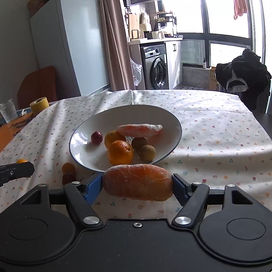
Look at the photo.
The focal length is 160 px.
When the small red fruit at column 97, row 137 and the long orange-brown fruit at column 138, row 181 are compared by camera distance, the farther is the small red fruit.
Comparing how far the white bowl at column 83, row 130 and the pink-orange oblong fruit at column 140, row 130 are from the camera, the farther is the white bowl.
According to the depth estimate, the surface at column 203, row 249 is 1.5 inches from the camera.
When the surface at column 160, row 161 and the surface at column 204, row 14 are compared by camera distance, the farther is the surface at column 204, row 14.
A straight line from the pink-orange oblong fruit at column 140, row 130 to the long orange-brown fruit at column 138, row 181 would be 5.5 inches long.
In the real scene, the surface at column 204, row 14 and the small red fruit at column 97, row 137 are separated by 108.9 inches, point to point.
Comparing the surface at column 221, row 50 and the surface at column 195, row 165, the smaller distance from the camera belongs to the surface at column 195, row 165.
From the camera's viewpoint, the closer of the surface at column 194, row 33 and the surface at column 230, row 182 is the surface at column 230, row 182.
